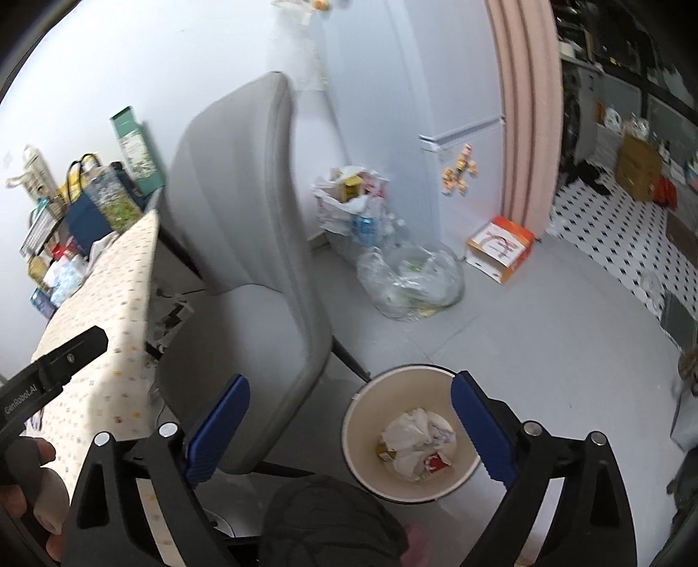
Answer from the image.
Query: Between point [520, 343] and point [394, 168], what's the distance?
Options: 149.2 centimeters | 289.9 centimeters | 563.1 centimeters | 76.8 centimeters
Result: 76.8 centimeters
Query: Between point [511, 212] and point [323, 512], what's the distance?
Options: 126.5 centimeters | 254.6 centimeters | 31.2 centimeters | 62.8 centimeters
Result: 126.5 centimeters
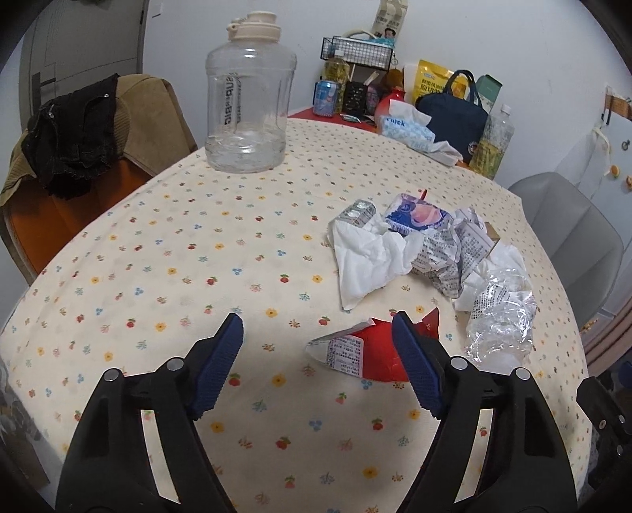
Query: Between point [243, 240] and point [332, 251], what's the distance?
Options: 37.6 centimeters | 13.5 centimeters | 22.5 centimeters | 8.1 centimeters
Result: 8.1 centimeters
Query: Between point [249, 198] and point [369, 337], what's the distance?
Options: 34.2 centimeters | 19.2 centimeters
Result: 19.2 centimeters
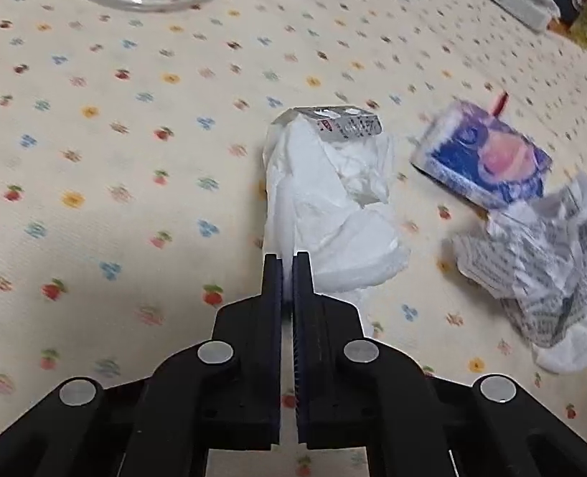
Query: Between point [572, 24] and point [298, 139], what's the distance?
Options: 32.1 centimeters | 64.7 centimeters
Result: 64.7 centimeters
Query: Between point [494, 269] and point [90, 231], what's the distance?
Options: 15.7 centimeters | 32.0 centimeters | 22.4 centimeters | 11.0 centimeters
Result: 15.7 centimeters
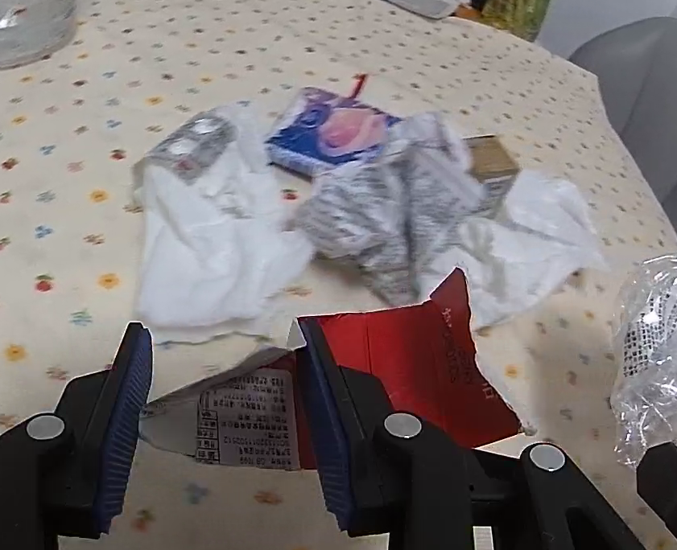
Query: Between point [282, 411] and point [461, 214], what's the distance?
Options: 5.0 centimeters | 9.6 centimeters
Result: 9.6 centimeters
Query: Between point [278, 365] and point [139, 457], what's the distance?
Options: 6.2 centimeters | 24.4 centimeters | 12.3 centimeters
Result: 6.2 centimeters
